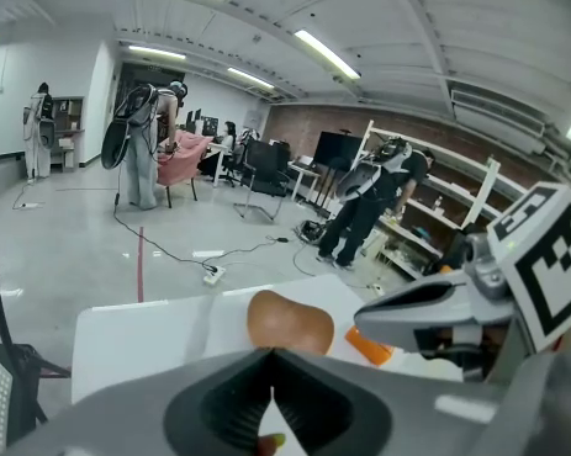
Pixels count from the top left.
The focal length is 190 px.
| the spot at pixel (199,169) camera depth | 3.57 m. |
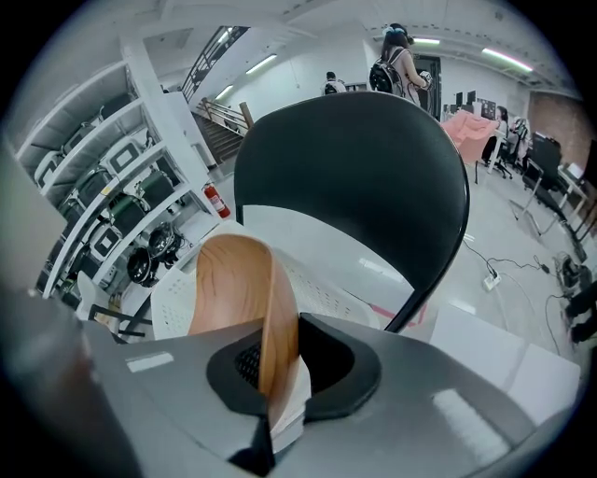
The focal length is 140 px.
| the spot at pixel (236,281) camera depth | 0.18 m. |
